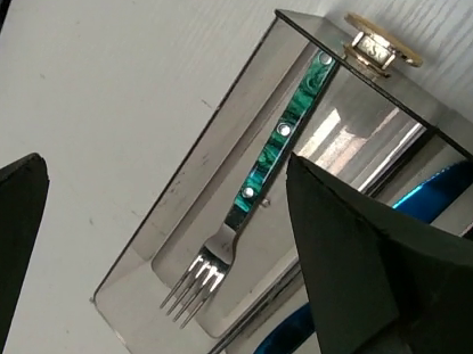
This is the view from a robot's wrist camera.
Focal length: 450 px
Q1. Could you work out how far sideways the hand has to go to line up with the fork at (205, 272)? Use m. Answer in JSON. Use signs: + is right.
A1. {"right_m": 0.021}

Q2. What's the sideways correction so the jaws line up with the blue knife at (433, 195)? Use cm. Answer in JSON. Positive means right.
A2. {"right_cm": 13.1}

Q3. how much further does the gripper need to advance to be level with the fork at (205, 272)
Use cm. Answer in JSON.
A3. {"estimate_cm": 3.2}

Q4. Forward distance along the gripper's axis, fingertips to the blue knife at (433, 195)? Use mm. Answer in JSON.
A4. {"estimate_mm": 29}

